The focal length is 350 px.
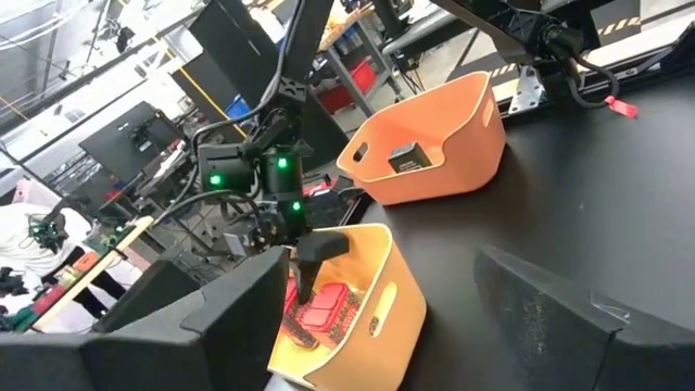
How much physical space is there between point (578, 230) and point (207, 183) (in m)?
0.44

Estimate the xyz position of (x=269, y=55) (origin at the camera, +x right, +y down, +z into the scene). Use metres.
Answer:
(-0.645, -1.145, 2.801)

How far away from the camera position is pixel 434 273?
0.48 meters

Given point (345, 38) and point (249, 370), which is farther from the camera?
point (345, 38)

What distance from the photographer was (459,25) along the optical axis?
0.93 m

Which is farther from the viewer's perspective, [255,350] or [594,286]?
[594,286]

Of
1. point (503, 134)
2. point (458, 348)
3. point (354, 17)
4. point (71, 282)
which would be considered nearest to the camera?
point (458, 348)

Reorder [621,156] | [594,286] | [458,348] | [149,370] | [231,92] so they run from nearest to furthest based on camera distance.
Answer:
[149,370], [594,286], [458,348], [621,156], [231,92]

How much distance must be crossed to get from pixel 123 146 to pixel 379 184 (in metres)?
2.82

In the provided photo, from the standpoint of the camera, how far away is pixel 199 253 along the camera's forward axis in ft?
10.38

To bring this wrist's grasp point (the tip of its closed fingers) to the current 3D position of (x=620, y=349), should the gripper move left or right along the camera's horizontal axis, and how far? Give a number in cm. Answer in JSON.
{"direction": "right", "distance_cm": 3.3}

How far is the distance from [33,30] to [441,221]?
5729mm

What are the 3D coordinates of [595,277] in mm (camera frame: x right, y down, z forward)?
(241, 77, 344)

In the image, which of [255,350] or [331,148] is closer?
[255,350]

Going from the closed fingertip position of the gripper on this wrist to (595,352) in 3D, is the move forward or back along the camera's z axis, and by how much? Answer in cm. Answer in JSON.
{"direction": "back", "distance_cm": 4.9}

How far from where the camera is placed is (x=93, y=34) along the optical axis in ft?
14.95

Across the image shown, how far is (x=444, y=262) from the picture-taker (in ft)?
1.57

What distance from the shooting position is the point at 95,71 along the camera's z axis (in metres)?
4.45

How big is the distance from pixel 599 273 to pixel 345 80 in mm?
3040

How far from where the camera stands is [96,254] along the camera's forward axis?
234.5 cm

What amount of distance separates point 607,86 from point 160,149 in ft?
10.19

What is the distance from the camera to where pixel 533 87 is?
0.61 m

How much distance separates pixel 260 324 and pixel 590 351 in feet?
0.22

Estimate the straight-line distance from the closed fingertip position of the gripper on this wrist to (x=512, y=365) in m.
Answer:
0.30

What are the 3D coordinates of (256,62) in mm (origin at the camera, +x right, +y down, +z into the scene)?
(-773, -1128, 2891)

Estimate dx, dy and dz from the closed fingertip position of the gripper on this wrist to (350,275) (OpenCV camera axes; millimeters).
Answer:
(-11, 94, 414)

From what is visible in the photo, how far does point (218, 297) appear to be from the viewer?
0.07m
